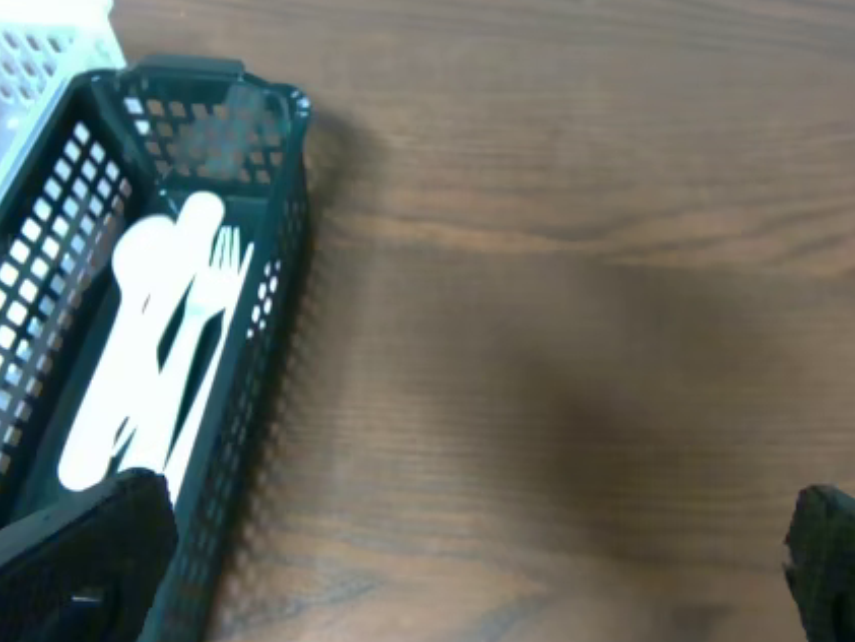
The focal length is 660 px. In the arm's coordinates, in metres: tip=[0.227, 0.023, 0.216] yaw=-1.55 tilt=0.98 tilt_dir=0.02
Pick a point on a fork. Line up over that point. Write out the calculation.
Fork: pixel (218, 281)
Where the gripper would land: (478, 636)
Gap right in the picture ≈ -0.142 m
Gap up in the picture ≈ 0.171 m
Picture right, in the arm's axes = (cos(yaw), sin(yaw)) = (cos(-1.55), sin(-1.55)) = (0.021, -1.000)
Picture up, in the arm's axes = (-sin(yaw), cos(yaw)) = (1.000, 0.021)
Move = gap right × picture right + gap up × picture up = -0.142 × (0.021, -1.000) + 0.171 × (1.000, 0.021) = (0.168, 0.146) m
New position = tip + move = (0.227, 0.023) + (0.168, 0.146) = (0.395, 0.169) m
Distance to move = √(0.168² + 0.146²) = 0.223 m
Lined up already (within 0.02 m)? 0.223 ≥ 0.02, so no
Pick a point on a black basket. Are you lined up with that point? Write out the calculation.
Black basket: pixel (167, 129)
Where the gripper would land: (478, 636)
Gap right in the picture ≈ -0.170 m
Gap up in the picture ≈ 0.241 m
Picture right, in the arm's axes = (cos(yaw), sin(yaw)) = (cos(-1.55), sin(-1.55)) = (0.021, -1.000)
Picture up, in the arm's axes = (-sin(yaw), cos(yaw)) = (1.000, 0.021)
Move = gap right × picture right + gap up × picture up = -0.170 × (0.021, -1.000) + 0.241 × (1.000, 0.021) = (0.237, 0.175) m
New position = tip + move = (0.227, 0.023) + (0.237, 0.175) = (0.464, 0.198) m
Distance to move = √(0.237² + 0.175²) = 0.295 m
Lined up (within 0.02 m)? 0.295 ≥ 0.02, so no
